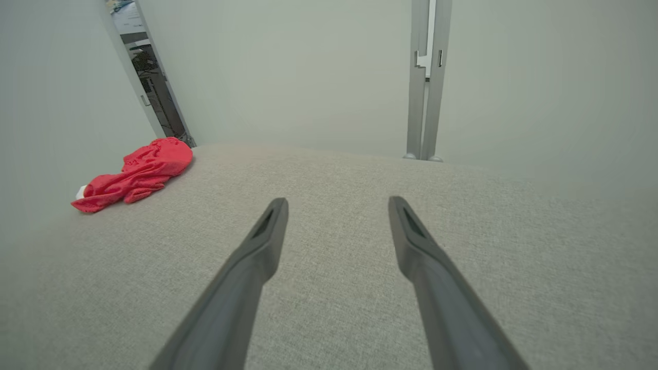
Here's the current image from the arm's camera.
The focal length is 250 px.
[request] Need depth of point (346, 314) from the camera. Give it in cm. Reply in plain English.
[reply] I'd say 20.1 cm.
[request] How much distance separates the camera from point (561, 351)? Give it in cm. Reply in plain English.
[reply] I'd estimate 15.9 cm.
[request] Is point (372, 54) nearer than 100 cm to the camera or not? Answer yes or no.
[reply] yes
